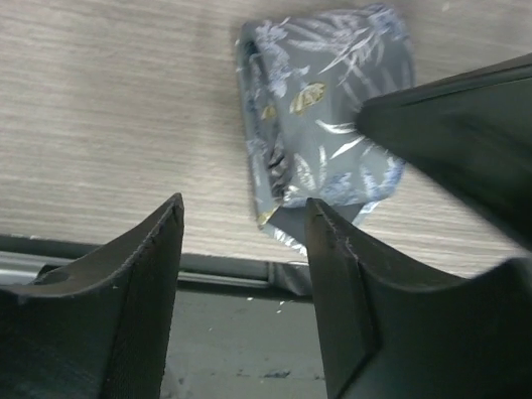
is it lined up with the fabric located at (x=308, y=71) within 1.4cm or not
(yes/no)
no
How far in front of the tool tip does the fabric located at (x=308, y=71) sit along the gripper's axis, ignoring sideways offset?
about 5cm
